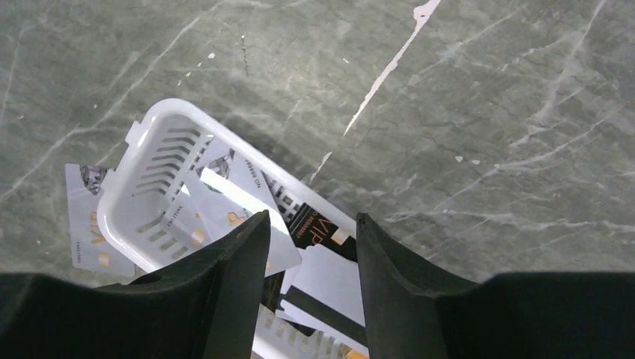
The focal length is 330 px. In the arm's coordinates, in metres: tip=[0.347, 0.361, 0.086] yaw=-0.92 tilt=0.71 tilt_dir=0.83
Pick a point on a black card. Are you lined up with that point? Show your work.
Black card: pixel (314, 224)
Where the gripper would land, going straight down: (322, 201)
Offset right in the picture ≈ -0.009 m
Offset up in the picture ≈ -0.022 m
Picture right, in the arm's axes = (cos(yaw), sin(yaw)) = (cos(-0.92), sin(-0.92)) = (0.606, -0.796)
Picture up, in the arm's axes = (-sin(yaw), cos(yaw)) = (0.796, 0.606)
Move = offset right · picture right + offset up · picture up = -0.009 · (0.606, -0.796) + (-0.022) · (0.796, 0.606) = (-0.023, -0.006) m
Target = tip + move = (0.347, 0.361) + (-0.023, -0.006) = (0.324, 0.355) m
Length of the move = √((-0.023)² + (-0.006)²) = 0.024 m
Lined up (within 0.02 m)? 0.024 ≥ 0.02, so no
